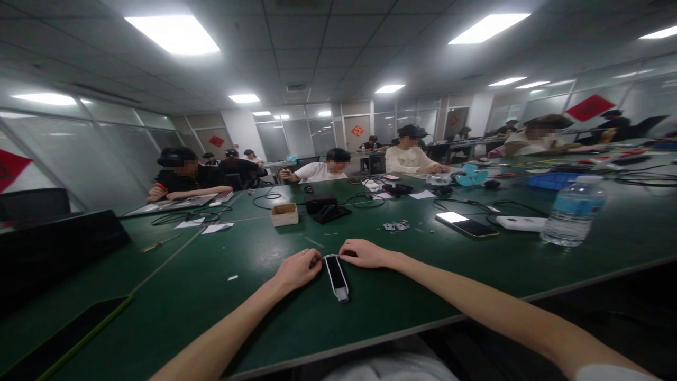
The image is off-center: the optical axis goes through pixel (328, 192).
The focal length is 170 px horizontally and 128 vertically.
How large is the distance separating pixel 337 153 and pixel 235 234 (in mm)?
971

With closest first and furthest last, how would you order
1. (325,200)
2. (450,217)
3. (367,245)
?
1. (367,245)
2. (450,217)
3. (325,200)

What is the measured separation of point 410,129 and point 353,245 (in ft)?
4.892

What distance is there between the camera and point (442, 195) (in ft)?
2.698

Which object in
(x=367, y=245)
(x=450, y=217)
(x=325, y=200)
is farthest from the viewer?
(x=325, y=200)

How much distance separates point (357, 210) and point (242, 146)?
6.303 m

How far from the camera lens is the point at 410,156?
1601mm

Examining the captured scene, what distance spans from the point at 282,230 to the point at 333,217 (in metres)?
0.209

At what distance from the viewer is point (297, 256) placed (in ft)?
1.269

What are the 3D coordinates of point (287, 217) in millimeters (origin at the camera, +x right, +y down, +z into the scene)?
(-157, 125, 644)

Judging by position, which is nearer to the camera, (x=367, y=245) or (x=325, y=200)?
(x=367, y=245)

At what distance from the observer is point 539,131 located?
1729mm

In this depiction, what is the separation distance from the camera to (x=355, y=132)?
19.239ft

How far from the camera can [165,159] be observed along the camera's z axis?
1125 millimetres

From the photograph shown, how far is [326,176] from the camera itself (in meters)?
1.445

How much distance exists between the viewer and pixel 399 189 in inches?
36.26

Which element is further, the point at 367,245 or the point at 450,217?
the point at 450,217

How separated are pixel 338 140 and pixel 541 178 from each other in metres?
5.341

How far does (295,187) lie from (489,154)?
8.089 ft

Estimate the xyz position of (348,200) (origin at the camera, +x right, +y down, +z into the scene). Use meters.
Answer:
(0.107, 0.054, 0.875)

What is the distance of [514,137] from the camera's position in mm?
1755

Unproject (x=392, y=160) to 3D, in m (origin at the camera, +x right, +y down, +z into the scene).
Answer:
(0.608, -0.408, 1.583)
